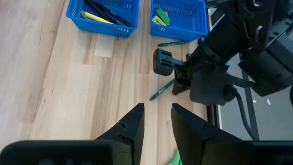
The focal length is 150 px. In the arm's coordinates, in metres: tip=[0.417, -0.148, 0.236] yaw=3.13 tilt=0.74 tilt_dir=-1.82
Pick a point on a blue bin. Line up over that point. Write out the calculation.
Blue bin: pixel (178, 18)
Spot straight below the gripper: (126, 128)
Error right in the image ≈ 0.135 m
Error up in the image ≈ 0.316 m
Image right, in the arm's axes = (cos(yaw), sin(yaw)) = (cos(3.13), sin(3.13)) = (-1.000, 0.012)
Image up, in the arm's axes = (-sin(yaw), cos(yaw)) = (-0.012, -1.000)
Move = error right × image right + error up × image up = 0.135 × (-1.000, 0.012) + 0.316 × (-0.012, -1.000) = (-0.139, -0.314) m
Goal = tip + move = (0.417, -0.148) + (-0.139, -0.314) = (0.278, -0.462) m
Length of the move = √((-0.139)² + (-0.314)²) = 0.343 m
Lined up before moving (within 0.02 m)? 0.343 ≥ 0.02, so no
